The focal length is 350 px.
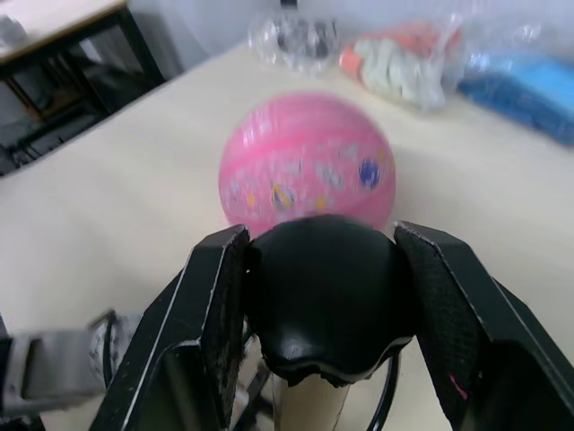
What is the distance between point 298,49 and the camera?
0.699 m

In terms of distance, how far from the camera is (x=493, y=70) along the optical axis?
1.636 ft

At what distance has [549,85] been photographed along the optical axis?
461mm

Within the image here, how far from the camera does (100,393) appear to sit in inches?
10.88

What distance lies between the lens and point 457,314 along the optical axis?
63 mm

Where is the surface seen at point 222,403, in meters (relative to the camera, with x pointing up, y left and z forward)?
(-0.035, 0.012, 0.064)

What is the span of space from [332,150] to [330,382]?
0.244m

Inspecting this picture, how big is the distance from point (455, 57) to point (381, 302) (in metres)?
0.571

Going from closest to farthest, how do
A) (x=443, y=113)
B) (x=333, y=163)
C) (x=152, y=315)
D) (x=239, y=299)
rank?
(x=152, y=315), (x=239, y=299), (x=333, y=163), (x=443, y=113)

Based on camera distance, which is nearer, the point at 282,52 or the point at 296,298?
the point at 296,298

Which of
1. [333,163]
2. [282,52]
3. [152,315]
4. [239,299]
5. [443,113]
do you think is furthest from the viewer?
[282,52]

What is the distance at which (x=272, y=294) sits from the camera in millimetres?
79

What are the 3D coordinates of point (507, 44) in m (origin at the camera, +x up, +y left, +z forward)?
(0.256, -0.336, 0.521)

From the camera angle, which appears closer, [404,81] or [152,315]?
[152,315]

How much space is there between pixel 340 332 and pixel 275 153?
0.806ft

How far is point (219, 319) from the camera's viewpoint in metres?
0.065

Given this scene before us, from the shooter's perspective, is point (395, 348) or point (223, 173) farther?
point (223, 173)

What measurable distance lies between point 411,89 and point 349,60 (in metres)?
0.151

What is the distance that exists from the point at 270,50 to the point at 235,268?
0.764m

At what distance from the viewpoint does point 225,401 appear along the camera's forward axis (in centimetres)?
6.5

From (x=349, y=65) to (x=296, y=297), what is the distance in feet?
2.054

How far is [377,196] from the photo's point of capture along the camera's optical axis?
1.050ft

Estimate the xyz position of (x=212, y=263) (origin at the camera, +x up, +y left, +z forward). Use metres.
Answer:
(-0.010, 0.015, 0.071)
